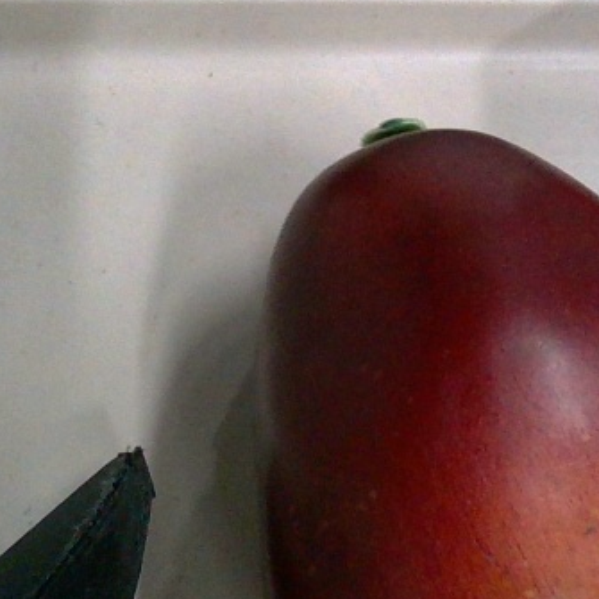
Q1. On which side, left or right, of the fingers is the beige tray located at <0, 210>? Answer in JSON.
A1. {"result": "left"}

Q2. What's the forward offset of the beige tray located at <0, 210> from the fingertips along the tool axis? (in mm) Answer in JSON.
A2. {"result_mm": 45}

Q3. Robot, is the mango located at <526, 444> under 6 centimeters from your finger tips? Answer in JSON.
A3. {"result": true}

